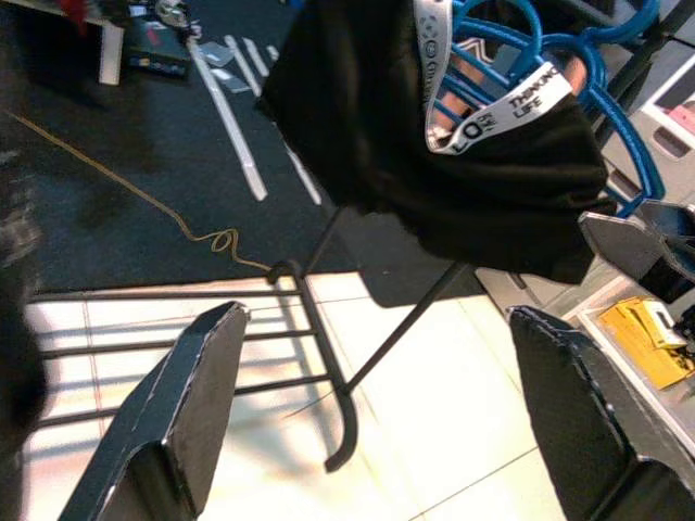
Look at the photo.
What's the distance from my viewpoint to the surface at (635, 25), in inches?
16.6

Depth ordering question: the surface at (579, 204) in front of the surface at (320, 480) relative to the camera?
Yes.

From where this photo was taken, how far away is the surface at (241, 443), in inches?
32.6

